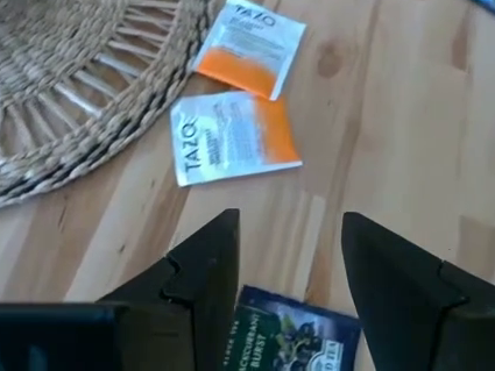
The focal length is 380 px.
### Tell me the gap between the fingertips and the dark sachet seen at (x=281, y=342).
Approximately 13.2 centimeters

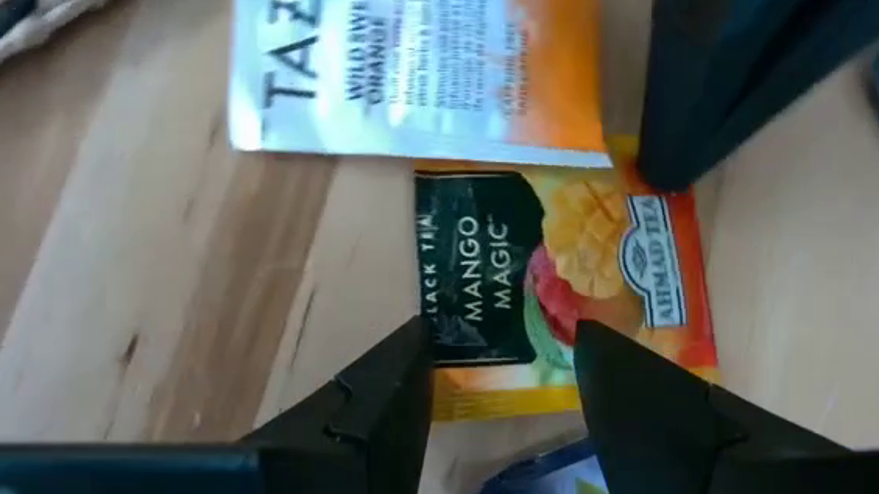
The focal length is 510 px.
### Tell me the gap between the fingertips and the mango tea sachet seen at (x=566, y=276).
Approximately 2.0 centimeters

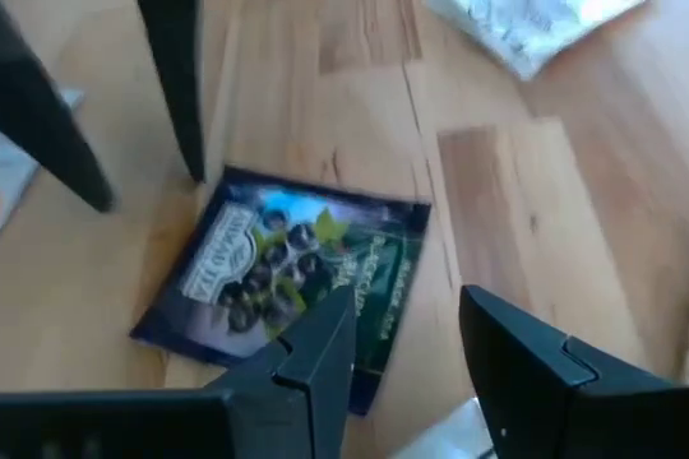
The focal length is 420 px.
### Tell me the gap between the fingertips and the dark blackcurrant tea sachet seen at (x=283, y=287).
Approximately 4.2 centimeters

